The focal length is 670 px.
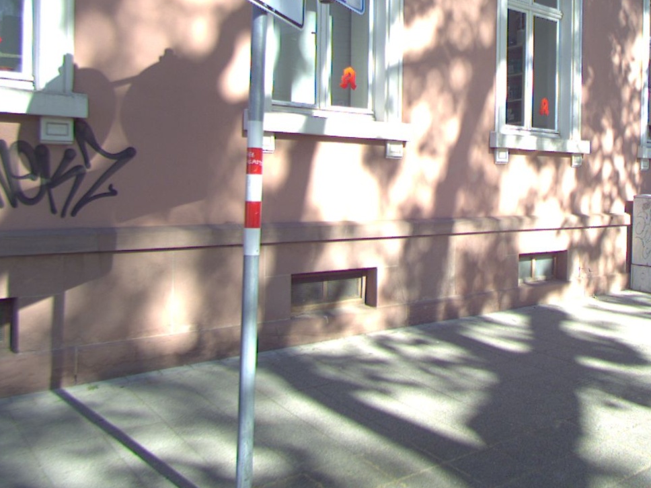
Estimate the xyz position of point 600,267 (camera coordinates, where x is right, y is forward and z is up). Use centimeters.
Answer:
(302, 705, -26)

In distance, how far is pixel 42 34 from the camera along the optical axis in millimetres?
4129

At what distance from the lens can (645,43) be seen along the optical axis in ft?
24.1

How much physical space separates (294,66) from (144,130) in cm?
165

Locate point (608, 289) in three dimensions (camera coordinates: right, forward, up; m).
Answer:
(3.11, 7.06, -0.50)

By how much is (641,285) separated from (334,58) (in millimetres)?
4345

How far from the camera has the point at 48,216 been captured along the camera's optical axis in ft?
13.8

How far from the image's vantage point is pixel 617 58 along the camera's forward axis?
23.1 feet

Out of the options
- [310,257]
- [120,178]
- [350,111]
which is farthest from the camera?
[350,111]

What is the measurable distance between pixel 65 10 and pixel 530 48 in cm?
499

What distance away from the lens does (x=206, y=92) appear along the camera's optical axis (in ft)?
15.2

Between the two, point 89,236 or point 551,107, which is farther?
point 551,107

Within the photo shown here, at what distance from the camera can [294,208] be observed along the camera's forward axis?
16.5ft

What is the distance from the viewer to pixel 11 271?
4.05m

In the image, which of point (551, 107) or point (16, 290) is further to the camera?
point (551, 107)

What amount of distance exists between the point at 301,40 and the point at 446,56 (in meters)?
1.26

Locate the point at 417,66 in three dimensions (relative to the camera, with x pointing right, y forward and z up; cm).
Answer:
(78, 555, 145)

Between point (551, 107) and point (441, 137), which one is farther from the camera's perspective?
point (551, 107)

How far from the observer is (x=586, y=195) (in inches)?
272

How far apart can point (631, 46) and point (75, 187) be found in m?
6.12

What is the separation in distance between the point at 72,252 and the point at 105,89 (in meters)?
0.96

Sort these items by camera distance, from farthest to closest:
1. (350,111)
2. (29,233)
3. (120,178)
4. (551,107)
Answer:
(551,107)
(350,111)
(120,178)
(29,233)

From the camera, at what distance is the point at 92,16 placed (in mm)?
4205
